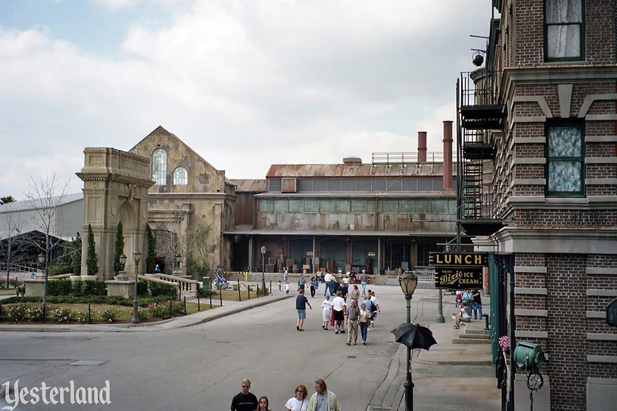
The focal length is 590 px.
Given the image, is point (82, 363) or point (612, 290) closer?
point (612, 290)

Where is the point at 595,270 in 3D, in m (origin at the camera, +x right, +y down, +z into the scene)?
(5.83, 1.32, 11.96)

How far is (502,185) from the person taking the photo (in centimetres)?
1712

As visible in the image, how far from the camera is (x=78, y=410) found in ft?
41.5

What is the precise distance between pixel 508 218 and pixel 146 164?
2988 centimetres

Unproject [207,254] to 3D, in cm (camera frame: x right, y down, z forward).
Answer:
(-1003, 490, 5844)

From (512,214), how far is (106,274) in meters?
27.5

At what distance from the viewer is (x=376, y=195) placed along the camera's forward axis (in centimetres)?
5653

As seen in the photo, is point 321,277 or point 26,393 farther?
point 321,277

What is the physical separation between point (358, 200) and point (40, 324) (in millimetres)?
37032

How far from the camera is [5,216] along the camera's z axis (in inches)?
2429

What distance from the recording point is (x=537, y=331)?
1205cm

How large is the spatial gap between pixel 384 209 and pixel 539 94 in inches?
1742

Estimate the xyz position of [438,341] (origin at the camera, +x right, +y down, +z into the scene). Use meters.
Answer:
(4.81, 5.03, 21.80)

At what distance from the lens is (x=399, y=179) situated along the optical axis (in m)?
59.2

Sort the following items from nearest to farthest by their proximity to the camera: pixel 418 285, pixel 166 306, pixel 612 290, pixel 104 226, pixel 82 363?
1. pixel 612 290
2. pixel 82 363
3. pixel 166 306
4. pixel 104 226
5. pixel 418 285

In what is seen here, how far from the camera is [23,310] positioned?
2512cm

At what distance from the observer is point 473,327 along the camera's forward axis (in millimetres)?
24219

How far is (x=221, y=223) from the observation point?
2308 inches

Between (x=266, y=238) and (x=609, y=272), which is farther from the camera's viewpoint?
(x=266, y=238)

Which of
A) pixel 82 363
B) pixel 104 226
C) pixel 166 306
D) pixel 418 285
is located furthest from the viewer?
pixel 418 285

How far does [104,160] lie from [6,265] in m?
32.5

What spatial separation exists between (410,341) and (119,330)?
14.2m
